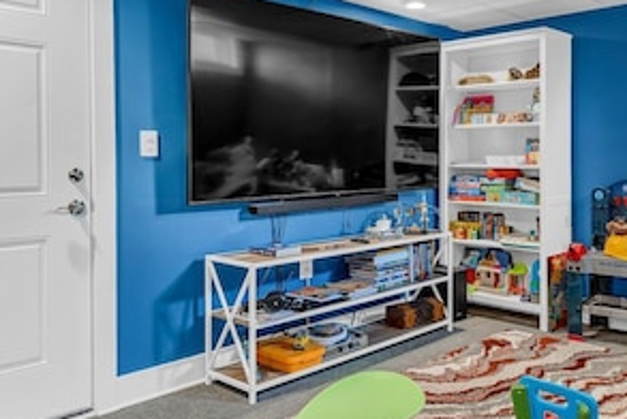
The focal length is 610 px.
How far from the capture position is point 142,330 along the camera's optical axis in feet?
11.1

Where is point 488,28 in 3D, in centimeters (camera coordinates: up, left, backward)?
(152, -148, -482)

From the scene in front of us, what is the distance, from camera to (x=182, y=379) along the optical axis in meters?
3.50

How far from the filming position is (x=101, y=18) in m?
3.12

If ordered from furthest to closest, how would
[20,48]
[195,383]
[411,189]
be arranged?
[411,189] → [195,383] → [20,48]

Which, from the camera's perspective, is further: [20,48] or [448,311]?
[448,311]

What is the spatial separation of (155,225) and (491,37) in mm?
2635

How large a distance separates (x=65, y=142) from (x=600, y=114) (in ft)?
10.9

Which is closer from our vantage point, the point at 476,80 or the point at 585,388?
the point at 585,388

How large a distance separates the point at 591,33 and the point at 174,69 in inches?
113

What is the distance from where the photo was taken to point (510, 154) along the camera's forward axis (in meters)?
4.55

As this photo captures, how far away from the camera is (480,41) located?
4327 mm

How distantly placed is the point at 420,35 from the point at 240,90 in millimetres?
1622

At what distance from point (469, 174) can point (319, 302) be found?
1980 mm

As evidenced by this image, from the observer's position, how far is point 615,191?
391cm

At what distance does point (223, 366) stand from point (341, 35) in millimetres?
2102

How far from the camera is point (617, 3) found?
3.83m

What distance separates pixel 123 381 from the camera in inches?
130

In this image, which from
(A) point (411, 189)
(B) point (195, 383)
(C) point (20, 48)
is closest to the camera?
(C) point (20, 48)

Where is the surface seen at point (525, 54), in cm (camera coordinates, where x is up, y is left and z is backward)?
(121, -165, -443)

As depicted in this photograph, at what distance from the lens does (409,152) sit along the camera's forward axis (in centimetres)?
440

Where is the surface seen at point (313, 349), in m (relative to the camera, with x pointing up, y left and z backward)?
(-0.76, -0.03, -3.43)

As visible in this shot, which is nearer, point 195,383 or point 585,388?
point 585,388
